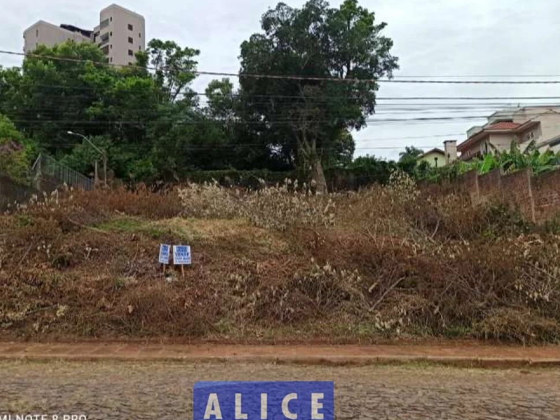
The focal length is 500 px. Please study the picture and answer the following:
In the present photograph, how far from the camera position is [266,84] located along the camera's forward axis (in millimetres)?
30950

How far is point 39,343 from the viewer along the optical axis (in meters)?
8.05

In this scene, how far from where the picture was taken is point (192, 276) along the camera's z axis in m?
9.77

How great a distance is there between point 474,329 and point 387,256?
2.08 m

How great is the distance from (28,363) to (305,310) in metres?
4.45

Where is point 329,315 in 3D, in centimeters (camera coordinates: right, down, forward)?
(87, 187, 895)

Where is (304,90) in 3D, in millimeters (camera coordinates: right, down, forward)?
(1468, -7073, 29727)

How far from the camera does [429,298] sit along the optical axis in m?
9.07

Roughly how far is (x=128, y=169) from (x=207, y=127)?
6.14 meters

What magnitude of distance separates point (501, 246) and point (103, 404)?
318 inches

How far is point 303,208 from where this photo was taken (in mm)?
12504

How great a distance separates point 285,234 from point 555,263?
5407 millimetres

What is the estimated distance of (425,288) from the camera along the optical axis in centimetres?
928

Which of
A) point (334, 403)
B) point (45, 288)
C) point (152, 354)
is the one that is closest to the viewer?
point (334, 403)

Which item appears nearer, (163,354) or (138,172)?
(163,354)

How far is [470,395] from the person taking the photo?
549 cm

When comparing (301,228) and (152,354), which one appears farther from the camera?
(301,228)

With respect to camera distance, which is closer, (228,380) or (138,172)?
(228,380)

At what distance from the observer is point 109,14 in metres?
73.9

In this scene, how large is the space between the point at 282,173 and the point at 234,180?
124 inches

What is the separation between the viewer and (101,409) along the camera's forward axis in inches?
180

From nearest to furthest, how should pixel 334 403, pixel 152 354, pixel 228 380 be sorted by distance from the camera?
1. pixel 334 403
2. pixel 228 380
3. pixel 152 354

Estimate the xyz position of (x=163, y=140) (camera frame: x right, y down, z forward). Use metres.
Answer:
(-7.72, -4.59, 32.90)
